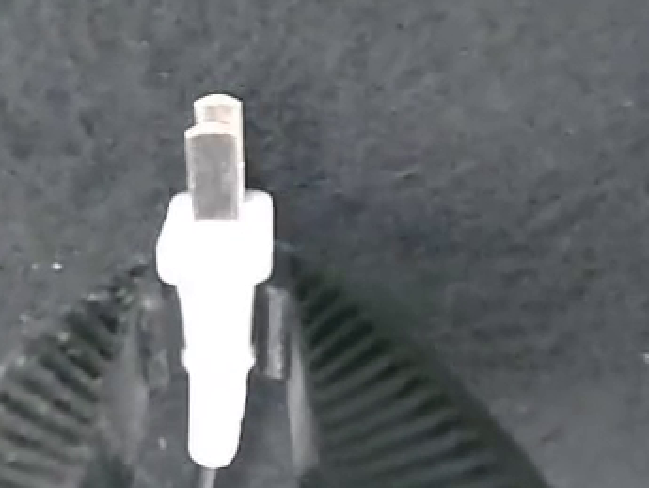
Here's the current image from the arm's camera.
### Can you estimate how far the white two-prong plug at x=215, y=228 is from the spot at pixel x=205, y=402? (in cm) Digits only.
2.9

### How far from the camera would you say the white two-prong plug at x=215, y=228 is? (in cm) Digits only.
11.1

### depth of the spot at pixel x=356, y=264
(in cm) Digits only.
12.8

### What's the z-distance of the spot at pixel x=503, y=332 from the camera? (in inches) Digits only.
5.3

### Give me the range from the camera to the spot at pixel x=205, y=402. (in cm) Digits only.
12.6

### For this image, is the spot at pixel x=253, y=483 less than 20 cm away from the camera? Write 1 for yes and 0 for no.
1

